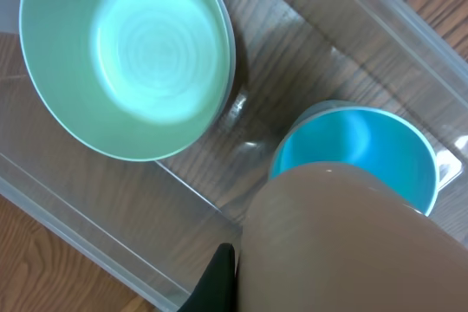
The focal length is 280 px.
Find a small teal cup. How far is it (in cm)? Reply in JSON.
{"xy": [360, 137], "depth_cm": 16.8}
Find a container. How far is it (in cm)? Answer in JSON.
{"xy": [147, 215], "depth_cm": 26.9}
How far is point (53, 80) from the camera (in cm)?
17.1
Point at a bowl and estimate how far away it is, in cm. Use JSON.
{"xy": [130, 59], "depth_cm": 19.7}
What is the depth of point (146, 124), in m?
0.202
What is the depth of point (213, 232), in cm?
26.2
